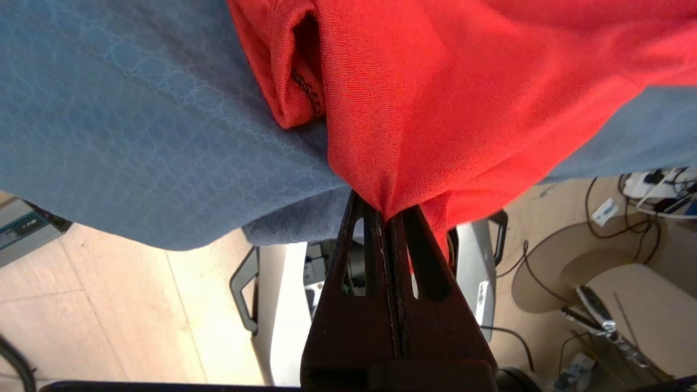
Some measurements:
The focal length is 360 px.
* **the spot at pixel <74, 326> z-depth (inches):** 33.5
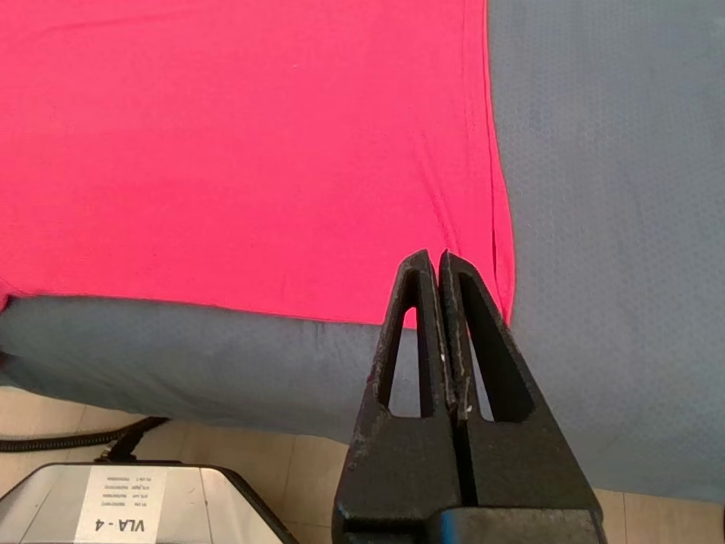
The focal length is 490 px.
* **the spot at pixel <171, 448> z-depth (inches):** 42.8
